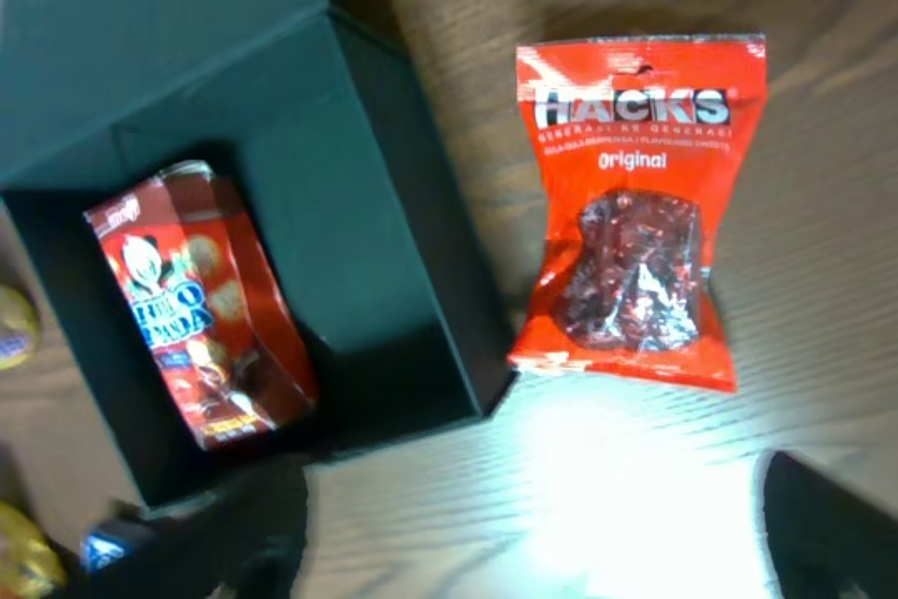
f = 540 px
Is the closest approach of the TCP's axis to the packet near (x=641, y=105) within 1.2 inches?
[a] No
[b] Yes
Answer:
[a] No
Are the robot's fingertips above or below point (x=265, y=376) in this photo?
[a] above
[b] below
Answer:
[b] below
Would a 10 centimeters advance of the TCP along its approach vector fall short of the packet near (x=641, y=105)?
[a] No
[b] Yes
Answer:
[b] Yes
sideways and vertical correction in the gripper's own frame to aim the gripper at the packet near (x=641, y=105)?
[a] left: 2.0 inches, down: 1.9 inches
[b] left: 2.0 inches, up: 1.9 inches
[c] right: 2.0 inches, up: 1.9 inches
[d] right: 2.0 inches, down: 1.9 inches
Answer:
[c] right: 2.0 inches, up: 1.9 inches
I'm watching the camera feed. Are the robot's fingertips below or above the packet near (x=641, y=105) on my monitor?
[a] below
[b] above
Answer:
[a] below
